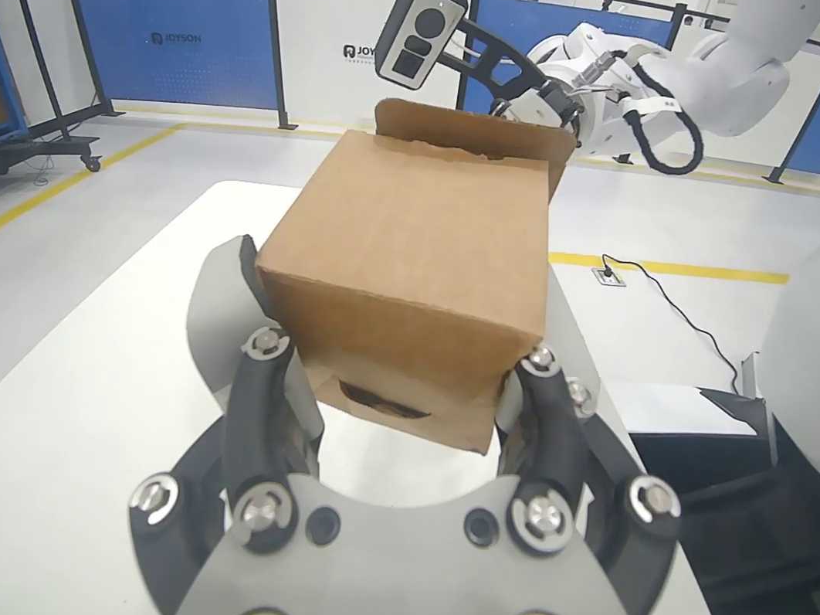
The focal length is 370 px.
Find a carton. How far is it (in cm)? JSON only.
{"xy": [412, 236], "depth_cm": 10.2}
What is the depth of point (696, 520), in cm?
57.0
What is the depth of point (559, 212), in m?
2.197
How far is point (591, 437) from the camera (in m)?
0.081
